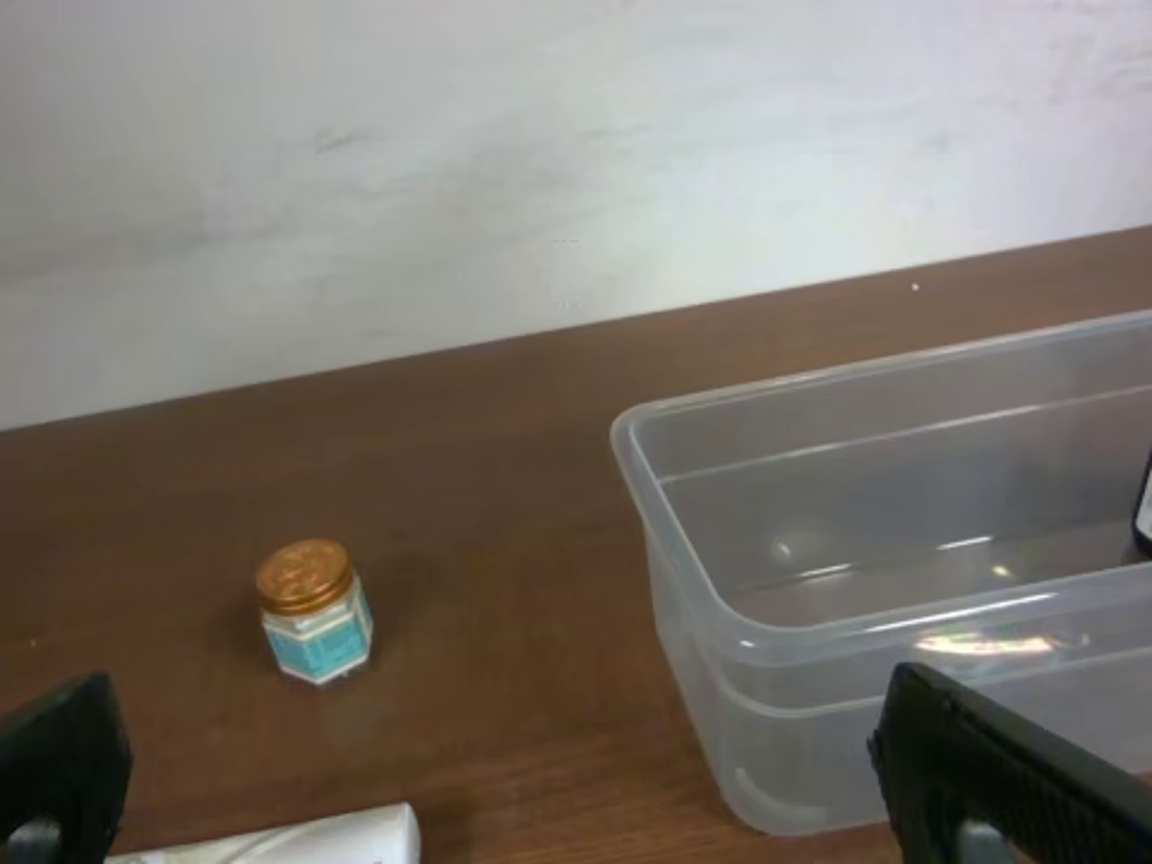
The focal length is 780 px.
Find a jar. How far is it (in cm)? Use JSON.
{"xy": [318, 622], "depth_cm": 31.5}
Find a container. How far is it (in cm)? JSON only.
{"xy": [882, 500], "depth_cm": 33.3}
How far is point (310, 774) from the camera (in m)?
0.296
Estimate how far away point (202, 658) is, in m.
0.357
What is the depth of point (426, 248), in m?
0.584
